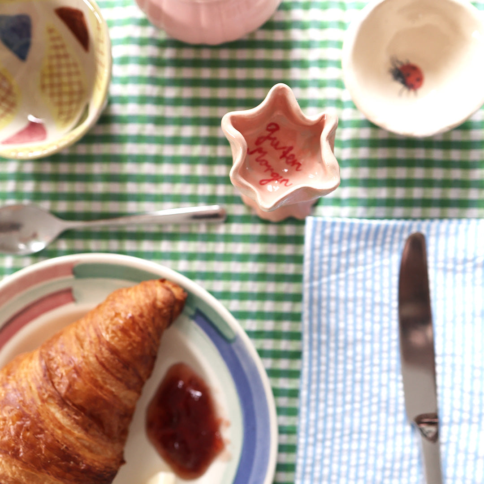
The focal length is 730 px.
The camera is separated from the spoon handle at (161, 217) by 423 millimetres.
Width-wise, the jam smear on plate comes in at 43 millimetres.
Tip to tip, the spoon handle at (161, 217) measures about 92 millimetres.
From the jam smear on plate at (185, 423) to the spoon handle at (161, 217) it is 120 millimetres.
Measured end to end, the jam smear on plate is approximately 67 millimetres.
